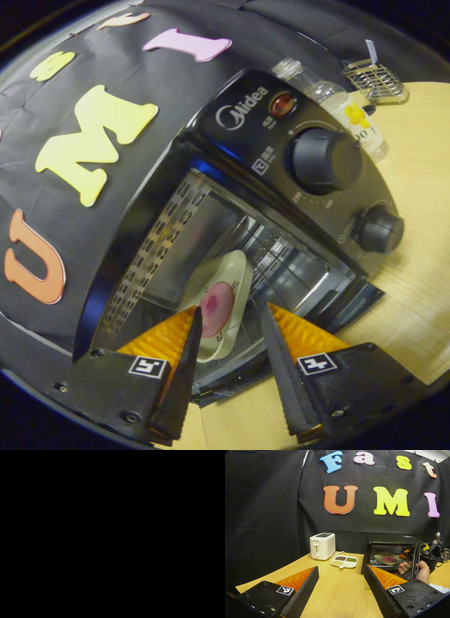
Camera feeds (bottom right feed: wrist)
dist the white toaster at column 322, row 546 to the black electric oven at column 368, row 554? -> 29.0 centimetres.
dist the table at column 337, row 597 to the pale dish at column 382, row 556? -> 34.6 centimetres.
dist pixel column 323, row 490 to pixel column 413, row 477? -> 99.8 centimetres.
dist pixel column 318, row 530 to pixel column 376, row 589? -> 85.1 centimetres.
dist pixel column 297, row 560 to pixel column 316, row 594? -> 33.1 centimetres.
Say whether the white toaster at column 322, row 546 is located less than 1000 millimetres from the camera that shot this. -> Yes.
